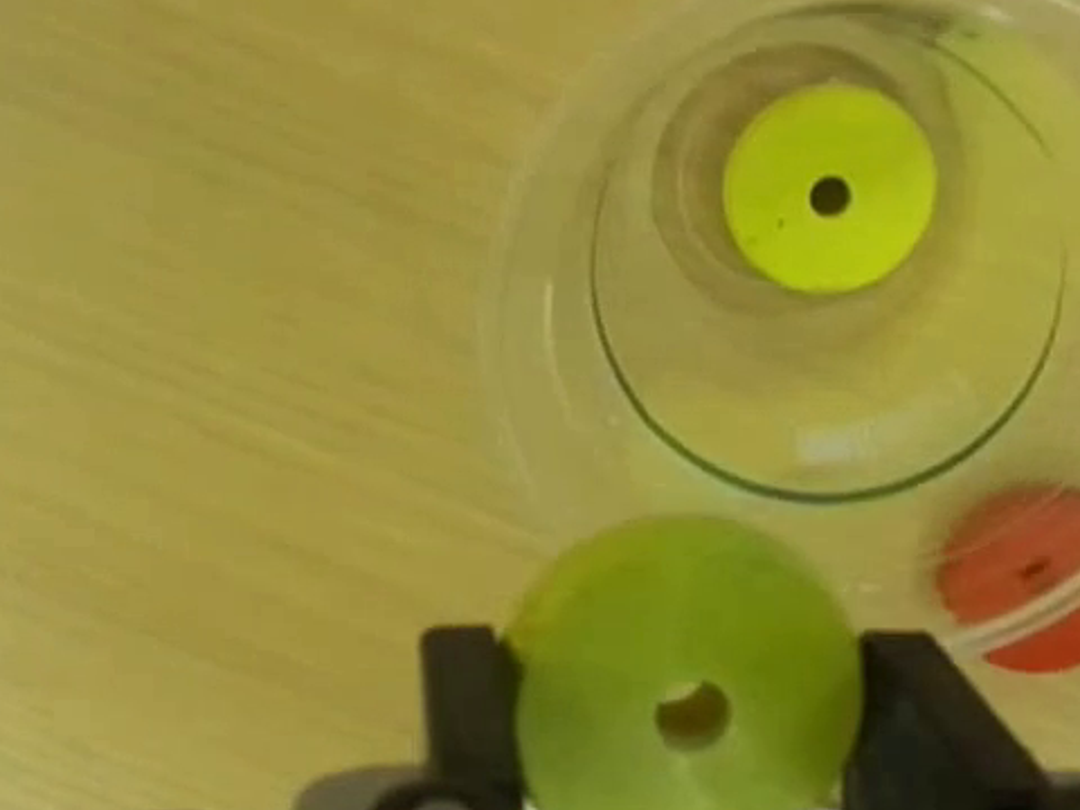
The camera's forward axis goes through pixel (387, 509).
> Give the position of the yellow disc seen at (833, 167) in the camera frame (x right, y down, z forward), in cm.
8.1, -6.2, 29.7
